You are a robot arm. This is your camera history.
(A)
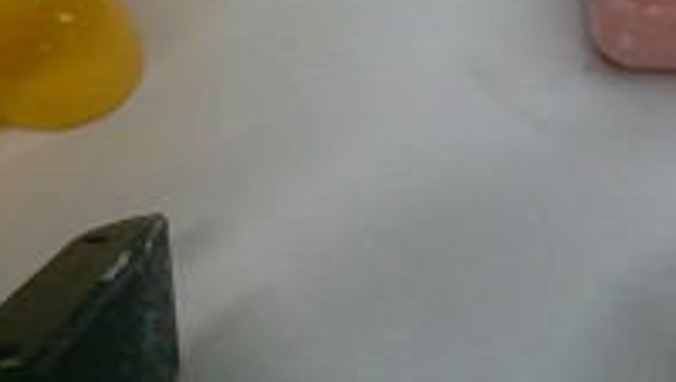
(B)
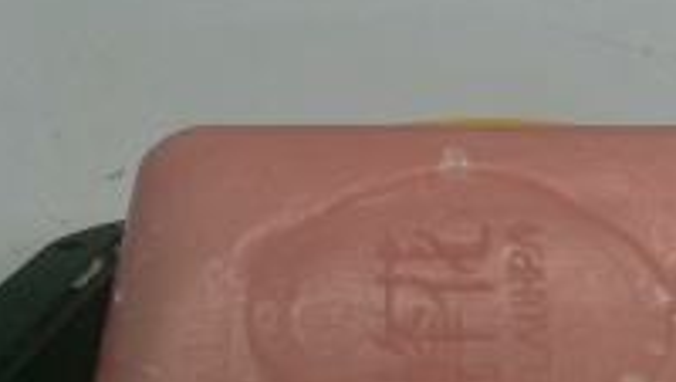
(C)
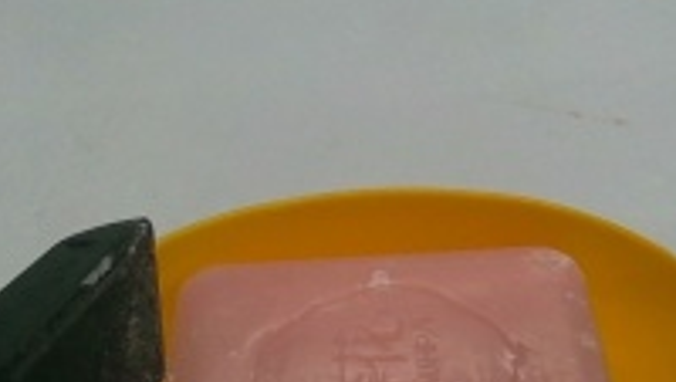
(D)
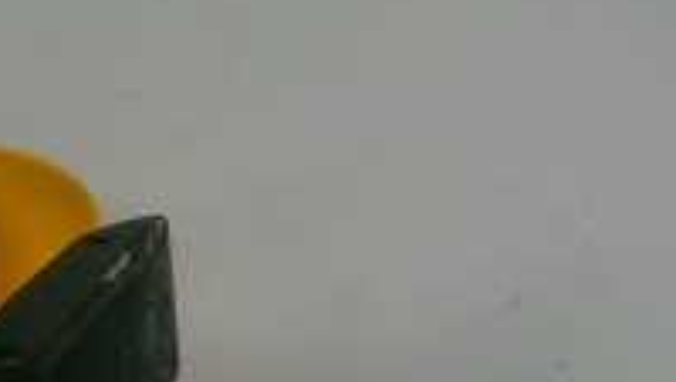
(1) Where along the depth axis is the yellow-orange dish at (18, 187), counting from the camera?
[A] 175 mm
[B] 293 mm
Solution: A
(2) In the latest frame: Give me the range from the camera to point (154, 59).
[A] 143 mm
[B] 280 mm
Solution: B
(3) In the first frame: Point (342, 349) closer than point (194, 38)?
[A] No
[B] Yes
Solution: B
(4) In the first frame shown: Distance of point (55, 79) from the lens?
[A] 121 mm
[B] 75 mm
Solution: A
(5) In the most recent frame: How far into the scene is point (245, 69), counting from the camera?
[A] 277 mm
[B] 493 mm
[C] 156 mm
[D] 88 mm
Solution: A
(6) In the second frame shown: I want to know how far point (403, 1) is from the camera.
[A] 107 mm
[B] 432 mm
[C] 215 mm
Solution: C
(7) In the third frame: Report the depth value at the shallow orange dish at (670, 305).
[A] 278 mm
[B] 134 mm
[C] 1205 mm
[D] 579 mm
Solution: B
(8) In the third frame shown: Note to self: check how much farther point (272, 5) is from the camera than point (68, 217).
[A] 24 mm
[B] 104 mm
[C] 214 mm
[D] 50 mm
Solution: D
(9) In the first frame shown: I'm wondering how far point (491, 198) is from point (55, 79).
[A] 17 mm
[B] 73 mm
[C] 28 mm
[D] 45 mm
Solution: B
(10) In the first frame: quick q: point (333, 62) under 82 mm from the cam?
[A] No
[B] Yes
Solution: A
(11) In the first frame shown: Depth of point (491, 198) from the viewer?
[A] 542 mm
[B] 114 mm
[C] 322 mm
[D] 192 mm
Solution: B
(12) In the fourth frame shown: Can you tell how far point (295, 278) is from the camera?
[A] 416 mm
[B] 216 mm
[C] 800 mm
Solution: B
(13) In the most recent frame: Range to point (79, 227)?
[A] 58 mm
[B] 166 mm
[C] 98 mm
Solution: B
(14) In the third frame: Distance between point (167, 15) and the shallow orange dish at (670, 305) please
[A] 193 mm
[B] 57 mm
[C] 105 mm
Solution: A
